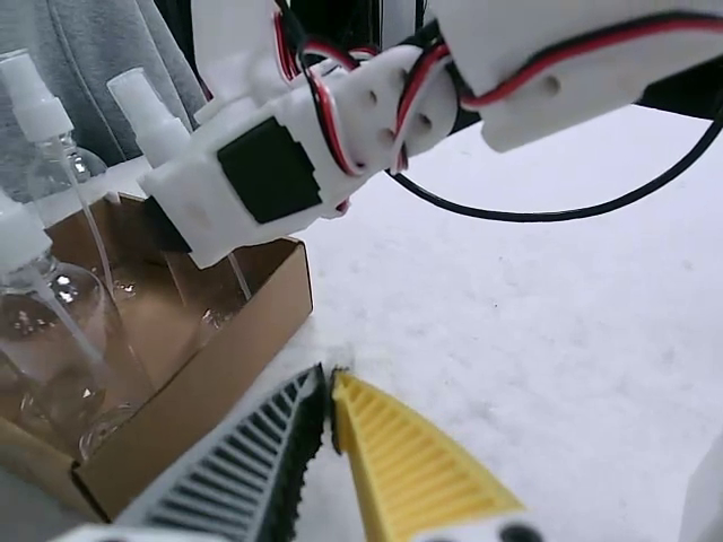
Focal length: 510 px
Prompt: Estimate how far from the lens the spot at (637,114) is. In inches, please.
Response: 20.3 in

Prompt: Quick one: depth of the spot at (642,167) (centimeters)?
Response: 42.8 cm

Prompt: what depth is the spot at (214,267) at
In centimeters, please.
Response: 31.6 cm

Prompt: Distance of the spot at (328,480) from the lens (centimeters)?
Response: 22.3 cm

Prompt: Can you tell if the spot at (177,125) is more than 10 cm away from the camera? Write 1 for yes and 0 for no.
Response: 1

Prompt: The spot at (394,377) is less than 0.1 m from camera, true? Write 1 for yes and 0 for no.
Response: 0

